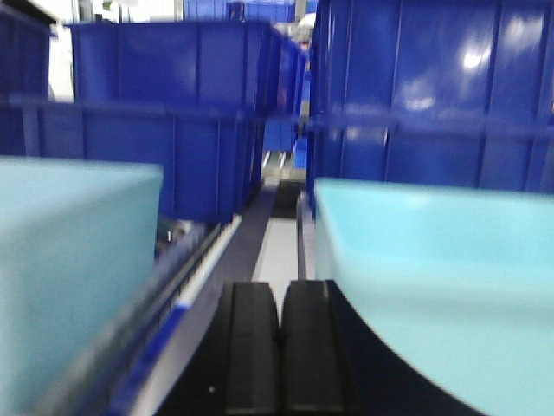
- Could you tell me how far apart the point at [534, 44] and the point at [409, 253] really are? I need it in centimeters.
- 39.3 cm
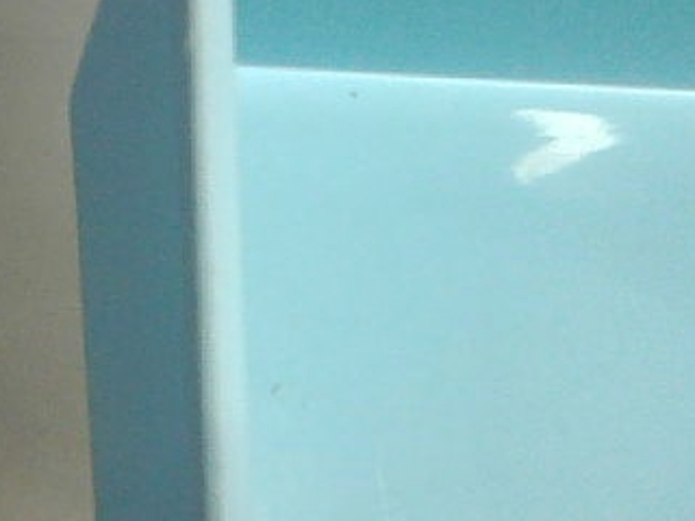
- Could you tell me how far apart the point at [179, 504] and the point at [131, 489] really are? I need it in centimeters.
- 3.1 cm
